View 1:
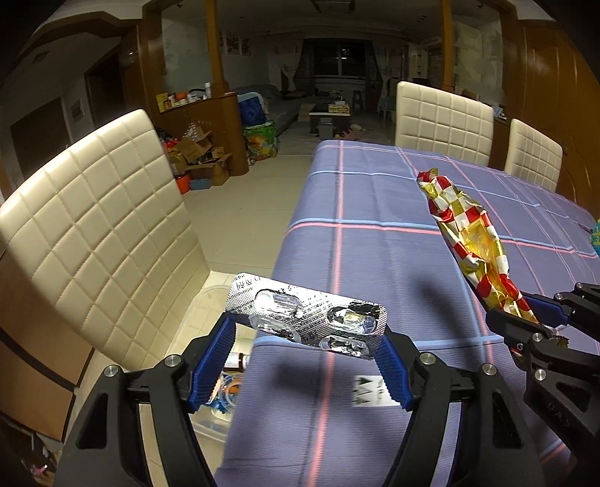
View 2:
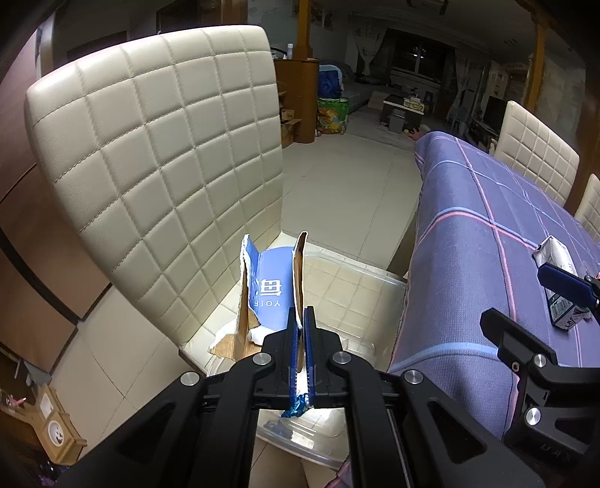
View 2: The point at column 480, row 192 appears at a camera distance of 25.2 centimeters.
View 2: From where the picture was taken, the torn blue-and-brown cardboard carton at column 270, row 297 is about 12.1 centimeters away.
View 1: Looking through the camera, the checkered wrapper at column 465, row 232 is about 14.7 centimeters away.
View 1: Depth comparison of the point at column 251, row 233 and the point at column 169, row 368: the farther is the point at column 251, row 233.
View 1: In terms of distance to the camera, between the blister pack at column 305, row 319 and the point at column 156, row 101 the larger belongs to the point at column 156, row 101.
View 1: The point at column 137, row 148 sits 34.2 centimeters from the camera.
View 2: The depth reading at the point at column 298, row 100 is 180.8 centimeters.
